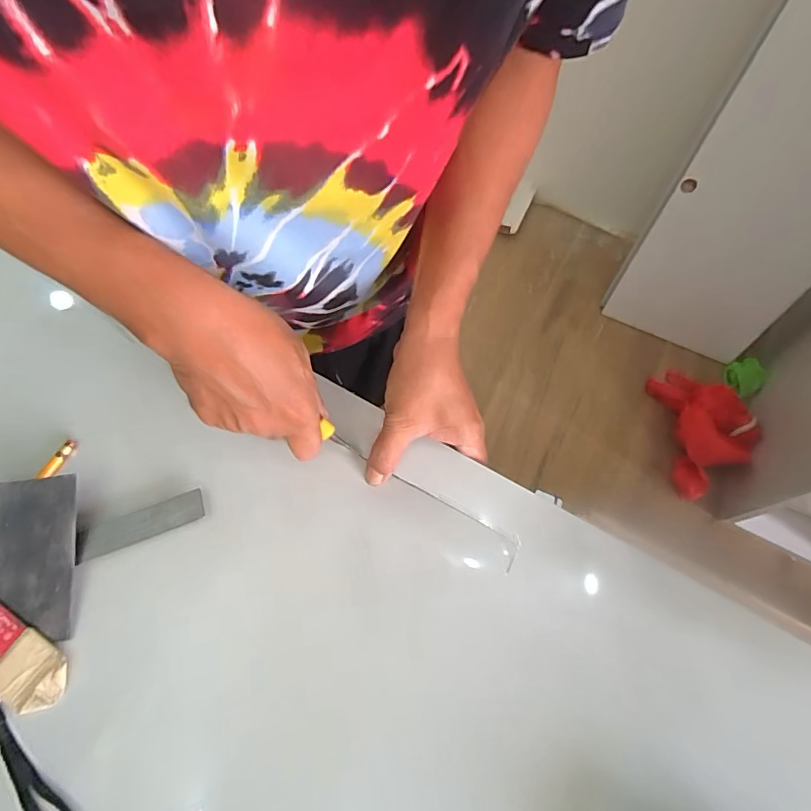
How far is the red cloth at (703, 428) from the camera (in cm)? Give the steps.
Opposite edges: (668, 371), (704, 495)
True span ≈ 35.0 cm
Span in the image = √((704 - 668)² + (495 - 371)²) = 129 px
Focal length ≈ 460 px
Distance = focal length × true span / span in the image = 460 × 35.0 / 129 = 124.8 cm
